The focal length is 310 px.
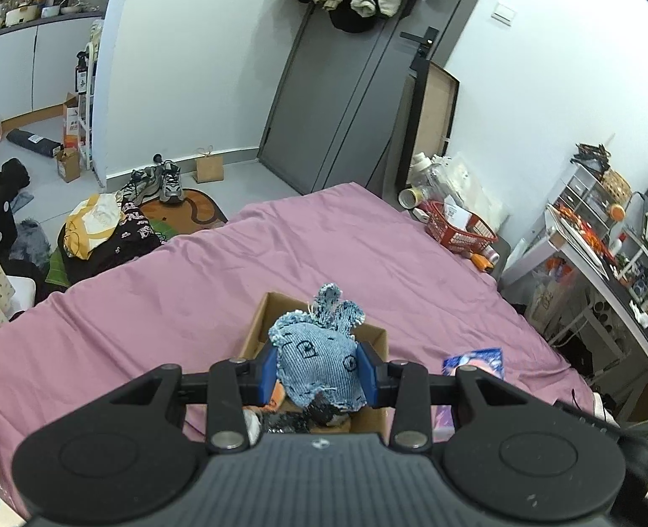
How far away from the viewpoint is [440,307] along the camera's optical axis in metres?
0.568

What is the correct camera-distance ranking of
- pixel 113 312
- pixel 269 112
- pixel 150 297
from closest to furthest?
1. pixel 113 312
2. pixel 150 297
3. pixel 269 112

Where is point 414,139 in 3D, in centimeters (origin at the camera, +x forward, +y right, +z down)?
(82.6, 25.8, -35.6)

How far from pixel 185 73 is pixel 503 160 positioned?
1286 mm

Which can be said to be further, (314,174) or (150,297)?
(314,174)

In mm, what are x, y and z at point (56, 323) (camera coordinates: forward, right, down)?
(287, -342, 73)

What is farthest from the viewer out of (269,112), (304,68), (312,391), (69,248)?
(269,112)

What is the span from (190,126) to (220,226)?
1.703 feet

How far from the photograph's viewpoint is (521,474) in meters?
0.041

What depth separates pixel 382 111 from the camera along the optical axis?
1.196 metres

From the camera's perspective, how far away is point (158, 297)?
0.382m

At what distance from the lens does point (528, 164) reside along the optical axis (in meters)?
0.905

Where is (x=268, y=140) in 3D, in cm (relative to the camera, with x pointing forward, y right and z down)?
(164.2, -30.6, -68.9)

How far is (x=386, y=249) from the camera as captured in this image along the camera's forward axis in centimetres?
63.8

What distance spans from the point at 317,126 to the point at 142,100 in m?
0.818

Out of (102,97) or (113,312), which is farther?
(102,97)

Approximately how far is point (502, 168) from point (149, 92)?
138.0 cm

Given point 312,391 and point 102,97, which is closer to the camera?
point 312,391

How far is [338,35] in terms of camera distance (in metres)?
1.156

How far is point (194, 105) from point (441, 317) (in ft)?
4.221

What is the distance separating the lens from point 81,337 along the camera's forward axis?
0.966 ft

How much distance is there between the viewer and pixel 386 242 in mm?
656

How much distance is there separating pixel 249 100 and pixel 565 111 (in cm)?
138.5
